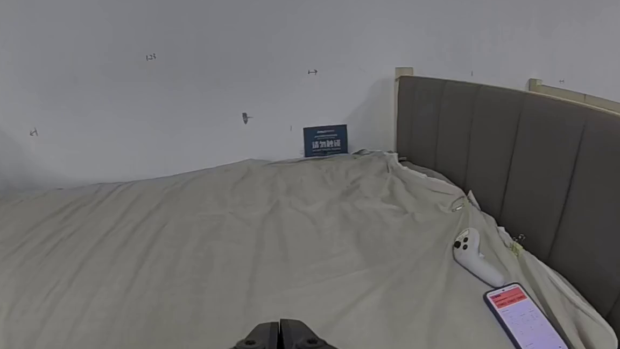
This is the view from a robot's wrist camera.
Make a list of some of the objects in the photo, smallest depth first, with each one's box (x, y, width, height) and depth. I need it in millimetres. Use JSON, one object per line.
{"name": "white game controller", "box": [453, 228, 52, 60], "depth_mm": 476}
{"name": "dark blue sign", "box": [304, 124, 44, 33], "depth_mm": 1210}

